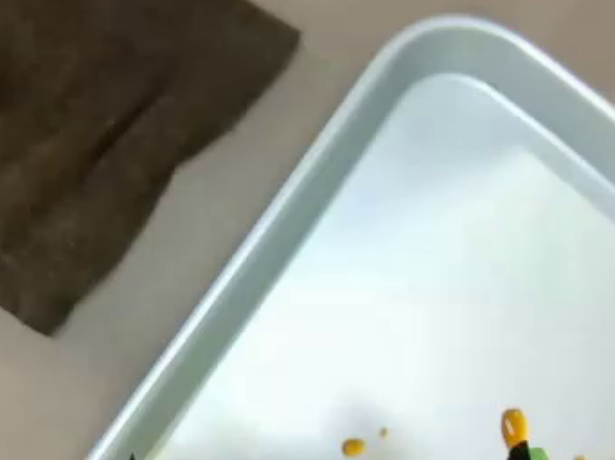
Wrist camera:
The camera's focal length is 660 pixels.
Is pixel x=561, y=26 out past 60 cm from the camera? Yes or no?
No

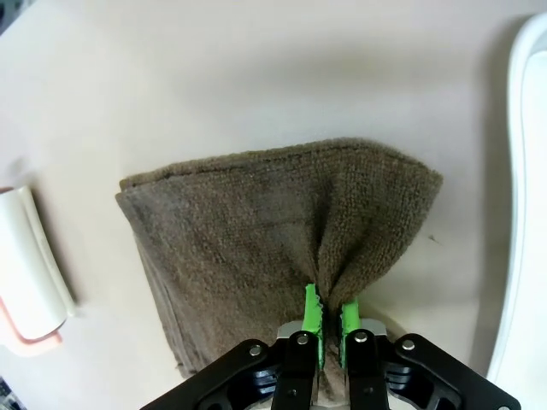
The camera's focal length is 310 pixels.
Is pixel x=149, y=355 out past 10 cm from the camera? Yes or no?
Yes

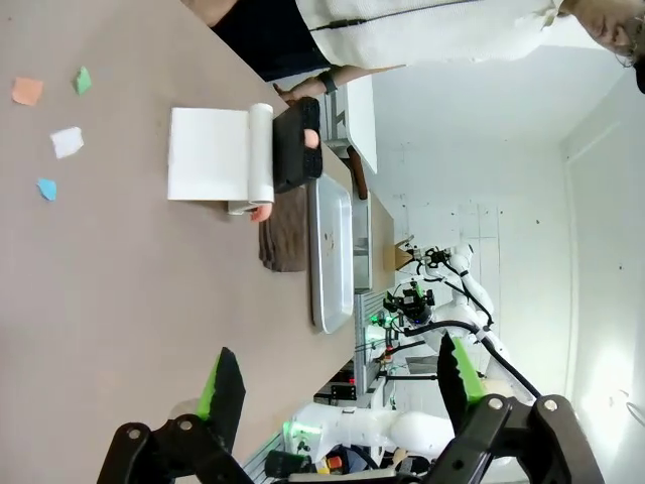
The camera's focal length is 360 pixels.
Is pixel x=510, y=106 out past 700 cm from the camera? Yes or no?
No

